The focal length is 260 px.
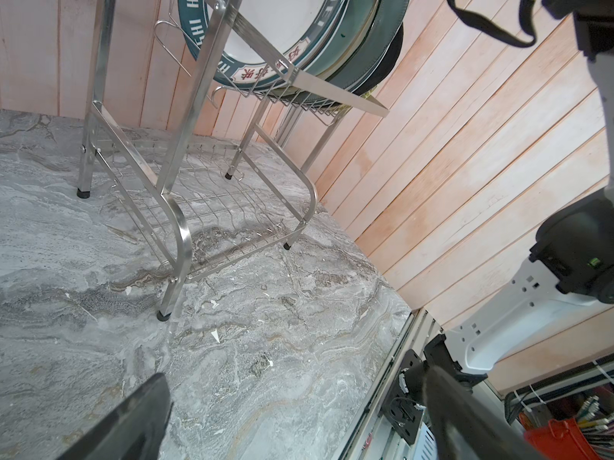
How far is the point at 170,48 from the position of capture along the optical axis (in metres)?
0.54

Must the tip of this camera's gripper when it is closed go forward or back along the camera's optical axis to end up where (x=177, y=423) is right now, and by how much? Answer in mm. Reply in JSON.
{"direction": "forward", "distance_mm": 180}

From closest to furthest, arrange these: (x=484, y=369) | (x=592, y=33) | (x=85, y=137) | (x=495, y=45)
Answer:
(x=592, y=33) → (x=85, y=137) → (x=484, y=369) → (x=495, y=45)

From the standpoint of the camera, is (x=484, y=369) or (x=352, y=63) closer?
(x=352, y=63)

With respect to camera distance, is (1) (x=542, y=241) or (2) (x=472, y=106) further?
(2) (x=472, y=106)

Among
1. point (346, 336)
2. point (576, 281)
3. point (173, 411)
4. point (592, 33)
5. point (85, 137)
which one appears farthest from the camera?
point (346, 336)

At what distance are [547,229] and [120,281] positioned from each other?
560 millimetres

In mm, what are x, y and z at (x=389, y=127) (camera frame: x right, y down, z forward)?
(240, -281, 773)

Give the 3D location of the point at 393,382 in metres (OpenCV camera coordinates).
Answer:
(0.165, 0.274, 0.495)

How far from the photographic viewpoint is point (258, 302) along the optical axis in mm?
440

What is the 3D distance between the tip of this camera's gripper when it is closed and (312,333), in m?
0.39

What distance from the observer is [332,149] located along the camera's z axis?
87.9 centimetres

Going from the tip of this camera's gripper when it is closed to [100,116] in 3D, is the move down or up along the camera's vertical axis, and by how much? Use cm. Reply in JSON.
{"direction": "up", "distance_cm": 18.2}

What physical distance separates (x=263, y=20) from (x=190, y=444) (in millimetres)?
408

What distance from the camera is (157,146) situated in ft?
1.82

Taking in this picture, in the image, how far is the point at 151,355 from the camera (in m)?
0.30

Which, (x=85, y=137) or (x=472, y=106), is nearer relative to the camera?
(x=85, y=137)

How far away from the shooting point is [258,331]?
40.2cm

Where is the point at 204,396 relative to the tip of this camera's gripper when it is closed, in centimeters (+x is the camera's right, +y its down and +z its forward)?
(-12.0, 13.6, 20.9)

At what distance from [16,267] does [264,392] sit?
1.082ft

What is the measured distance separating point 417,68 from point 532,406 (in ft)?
2.78

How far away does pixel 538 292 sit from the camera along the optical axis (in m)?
0.34

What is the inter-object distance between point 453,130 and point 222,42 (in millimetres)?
665

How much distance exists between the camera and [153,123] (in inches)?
23.85

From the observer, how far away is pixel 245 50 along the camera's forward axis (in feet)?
0.84

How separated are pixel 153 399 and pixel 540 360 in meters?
0.88

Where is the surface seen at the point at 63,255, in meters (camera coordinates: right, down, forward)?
(-0.313, 0.030, 0.319)
